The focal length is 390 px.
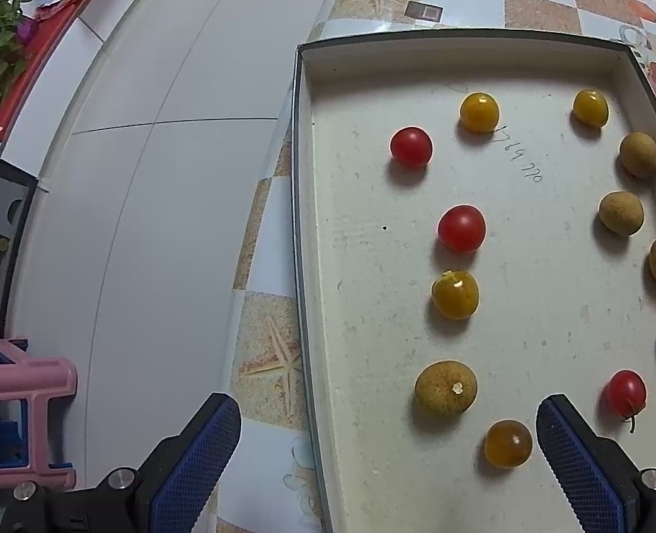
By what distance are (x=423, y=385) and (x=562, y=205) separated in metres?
0.122

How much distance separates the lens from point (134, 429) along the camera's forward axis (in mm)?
825

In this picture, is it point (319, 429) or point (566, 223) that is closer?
point (319, 429)

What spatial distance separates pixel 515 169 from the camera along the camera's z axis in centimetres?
18.9

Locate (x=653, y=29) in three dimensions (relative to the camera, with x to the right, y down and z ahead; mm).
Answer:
(261, -212, 195)

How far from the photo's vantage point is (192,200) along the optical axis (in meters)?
0.916

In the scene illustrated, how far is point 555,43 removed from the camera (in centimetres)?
17.8

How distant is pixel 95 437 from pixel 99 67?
1259mm

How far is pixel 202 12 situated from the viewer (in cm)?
110.5

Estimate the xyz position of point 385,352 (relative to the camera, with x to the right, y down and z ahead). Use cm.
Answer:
(2.8, 4.1, 18.2)

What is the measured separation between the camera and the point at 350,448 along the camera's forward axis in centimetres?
17.6

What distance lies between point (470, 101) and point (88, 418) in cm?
112.2

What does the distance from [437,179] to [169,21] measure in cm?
143.2

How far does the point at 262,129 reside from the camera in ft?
3.013

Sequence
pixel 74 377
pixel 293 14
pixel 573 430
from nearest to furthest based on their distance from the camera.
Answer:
pixel 573 430
pixel 74 377
pixel 293 14

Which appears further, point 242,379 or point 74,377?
point 74,377

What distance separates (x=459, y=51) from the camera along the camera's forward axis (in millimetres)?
196

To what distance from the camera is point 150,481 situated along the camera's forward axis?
0.229 feet

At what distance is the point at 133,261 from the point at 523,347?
3.162ft

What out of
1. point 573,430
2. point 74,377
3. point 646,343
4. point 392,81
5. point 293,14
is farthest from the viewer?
point 293,14

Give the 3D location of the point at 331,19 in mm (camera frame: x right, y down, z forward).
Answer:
(-4, -181, 244)

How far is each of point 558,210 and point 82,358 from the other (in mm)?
1124

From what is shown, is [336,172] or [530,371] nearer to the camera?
[530,371]
